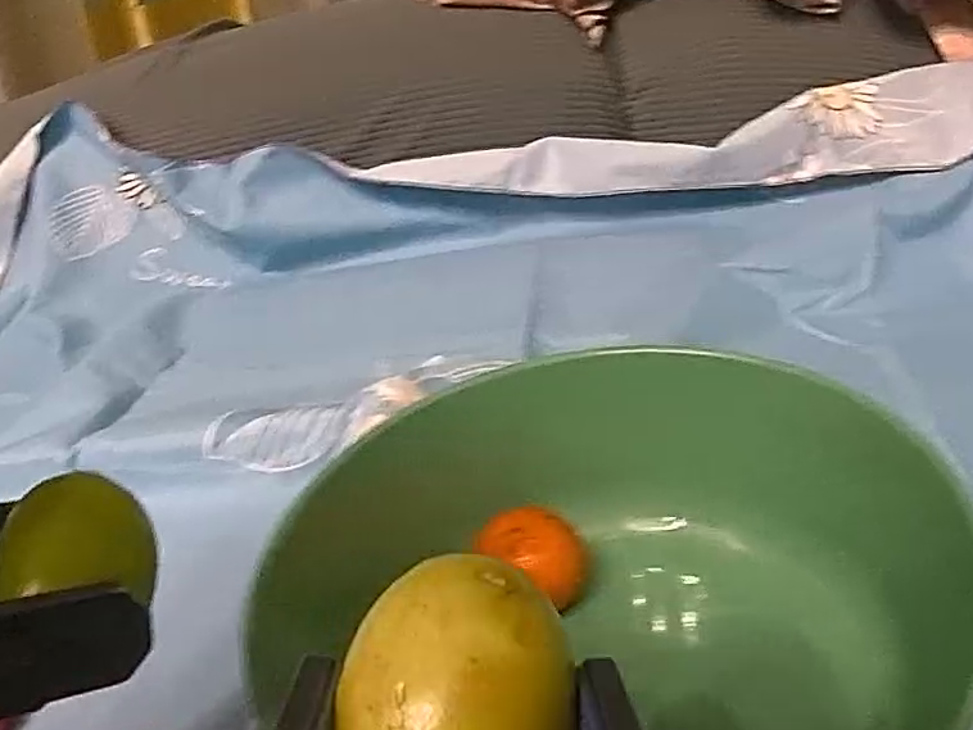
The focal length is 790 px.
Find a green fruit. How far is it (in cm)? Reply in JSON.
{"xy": [73, 551], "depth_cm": 12.6}
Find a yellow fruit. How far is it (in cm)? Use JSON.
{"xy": [456, 697], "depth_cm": 9.8}
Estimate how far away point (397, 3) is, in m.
0.59
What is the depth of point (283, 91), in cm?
57.4
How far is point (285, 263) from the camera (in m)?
0.60
